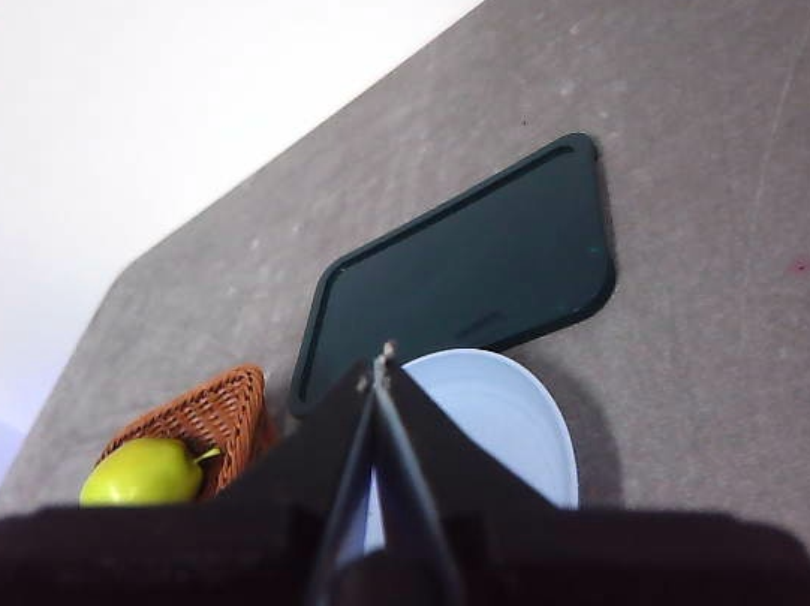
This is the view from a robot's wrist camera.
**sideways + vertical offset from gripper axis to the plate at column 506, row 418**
7.2 cm right; 15.2 cm down

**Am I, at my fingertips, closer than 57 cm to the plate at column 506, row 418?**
Yes

